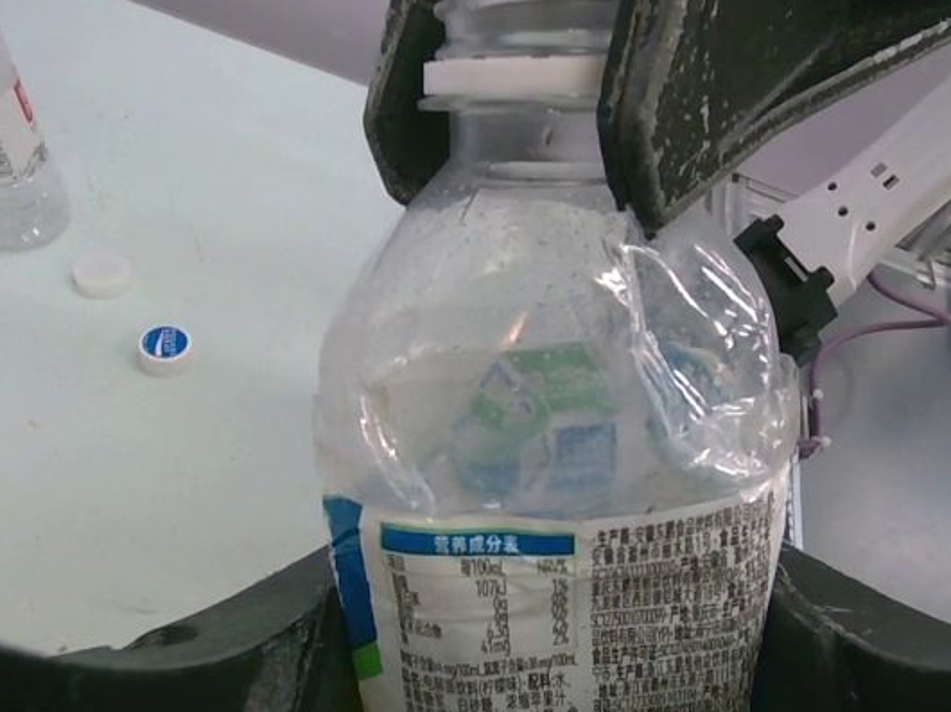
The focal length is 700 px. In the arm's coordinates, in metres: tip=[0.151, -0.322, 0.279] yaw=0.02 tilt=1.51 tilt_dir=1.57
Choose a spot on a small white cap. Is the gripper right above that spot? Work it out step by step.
Small white cap: pixel (103, 275)
Going straight down, the gripper lands at: (564, 508)
Error right in the picture ≈ -0.242 m
Error up in the picture ≈ 0.277 m
Picture right, in the arm's axes = (cos(yaw), sin(yaw)) = (cos(0.02), sin(0.02)) = (1.000, 0.020)
Picture up, in the arm's axes = (-sin(yaw), cos(yaw)) = (-0.020, 1.000)
Move = error right × picture right + error up × picture up = -0.242 × (1.000, 0.020) + 0.277 × (-0.020, 1.000) = (-0.248, 0.272) m
Goal = tip + move = (0.151, -0.322) + (-0.248, 0.272) = (-0.097, -0.050) m
Length of the move = √((-0.248)² + 0.272²) = 0.368 m
Lined up (within 0.02 m)? 0.368 ≥ 0.02, so no
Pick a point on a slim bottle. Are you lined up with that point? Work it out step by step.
Slim bottle: pixel (557, 400)
Going straight down, the gripper lands at: (564, 508)
Error right in the picture ≈ -0.019 m
Error up in the picture ≈ -0.024 m (measured in the arm's xy plane; from this camera angle, the point appears above the landing spot)
Picture right, in the arm's axes = (cos(yaw), sin(yaw)) = (cos(0.02), sin(0.02)) = (1.000, 0.020)
Picture up, in the arm's axes = (-sin(yaw), cos(yaw)) = (-0.020, 1.000)
Move = error right × picture right + error up × picture up = -0.019 × (1.000, 0.020) + (-0.024) × (-0.020, 1.000) = (-0.019, -0.024) m
Goal = tip + move = (0.151, -0.322) + (-0.019, -0.024) = (0.132, -0.346) m
Length of the move = √((-0.019)² + (-0.024)²) = 0.031 m
Lined up (within 0.02 m)? 0.031 ≥ 0.02, so no
